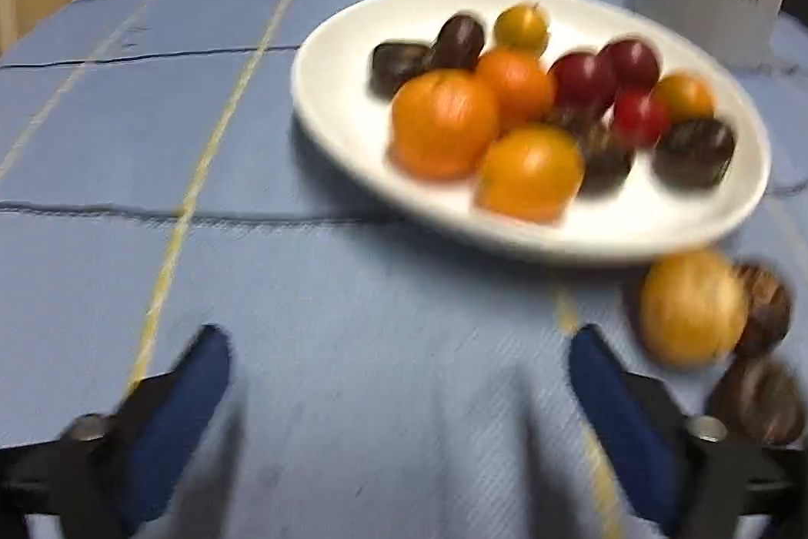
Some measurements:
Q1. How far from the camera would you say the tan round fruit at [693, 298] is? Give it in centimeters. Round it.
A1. 13 cm

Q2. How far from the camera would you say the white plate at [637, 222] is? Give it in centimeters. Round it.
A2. 19 cm

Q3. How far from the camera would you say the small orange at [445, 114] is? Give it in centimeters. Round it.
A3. 18 cm

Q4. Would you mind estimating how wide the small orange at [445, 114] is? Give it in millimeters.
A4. 44 mm

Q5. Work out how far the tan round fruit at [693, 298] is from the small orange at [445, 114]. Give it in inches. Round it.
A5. 5 in

